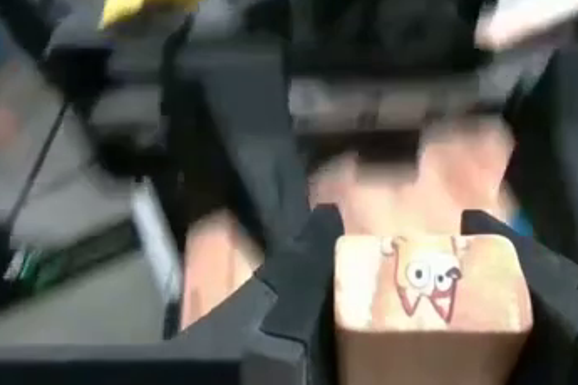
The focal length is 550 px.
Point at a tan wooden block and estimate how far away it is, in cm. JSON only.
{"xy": [433, 338], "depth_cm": 6.7}
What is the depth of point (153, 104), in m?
0.15
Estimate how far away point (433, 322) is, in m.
0.07
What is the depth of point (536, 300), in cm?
7.2
